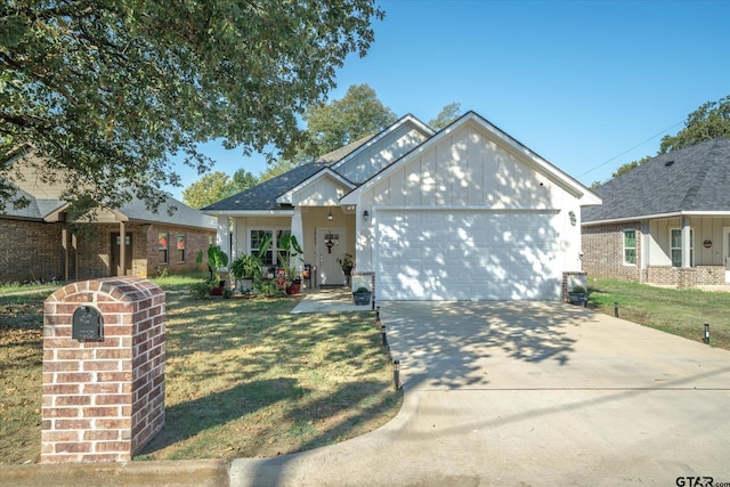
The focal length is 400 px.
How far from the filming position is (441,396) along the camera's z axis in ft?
15.5

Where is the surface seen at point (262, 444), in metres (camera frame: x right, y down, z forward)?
(-0.91, 1.78, 3.53)

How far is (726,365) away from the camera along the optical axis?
5.88m

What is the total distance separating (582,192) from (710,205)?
290 inches

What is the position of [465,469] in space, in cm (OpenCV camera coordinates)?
(83, 185, 325)

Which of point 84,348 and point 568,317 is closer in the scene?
point 84,348

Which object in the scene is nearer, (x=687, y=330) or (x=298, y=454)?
(x=298, y=454)

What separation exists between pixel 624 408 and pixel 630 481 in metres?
1.50

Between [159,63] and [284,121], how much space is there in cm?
259

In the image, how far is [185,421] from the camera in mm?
4012

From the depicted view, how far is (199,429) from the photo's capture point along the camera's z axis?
3.84 meters

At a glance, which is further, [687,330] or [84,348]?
[687,330]

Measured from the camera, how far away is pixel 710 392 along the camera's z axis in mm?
4820

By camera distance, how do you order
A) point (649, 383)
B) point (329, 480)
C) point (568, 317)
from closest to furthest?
point (329, 480) < point (649, 383) < point (568, 317)

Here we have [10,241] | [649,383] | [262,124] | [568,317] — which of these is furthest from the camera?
[10,241]

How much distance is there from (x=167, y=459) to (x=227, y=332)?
5.17 m

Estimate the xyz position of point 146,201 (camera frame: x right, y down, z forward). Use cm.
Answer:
(-636, -123, 1157)

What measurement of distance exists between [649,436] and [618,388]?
4.32 ft

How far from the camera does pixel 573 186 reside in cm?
1180

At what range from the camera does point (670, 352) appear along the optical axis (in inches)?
258

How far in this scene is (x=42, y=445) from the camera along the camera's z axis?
10.6 ft

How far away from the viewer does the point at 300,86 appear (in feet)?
26.2

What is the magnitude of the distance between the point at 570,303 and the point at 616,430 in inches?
330
